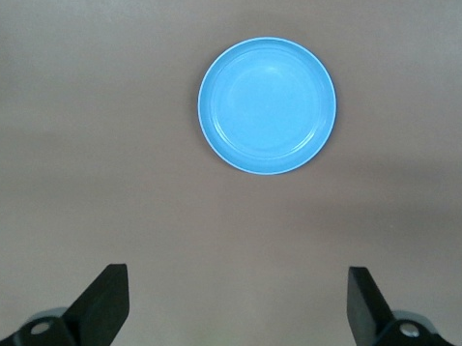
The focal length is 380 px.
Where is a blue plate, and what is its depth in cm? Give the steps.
Pixel: (267, 103)
Opposite edges: (198, 106), (335, 106)
Apparent size = 335 - 198 = 137 px
True size ≈ 19.9 cm
Distance = focal length * true size / apparent size = 380 * 19.9 / 137 = 55.2 cm
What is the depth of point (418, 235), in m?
0.603
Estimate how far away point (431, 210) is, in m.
0.595
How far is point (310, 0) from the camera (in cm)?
53.4
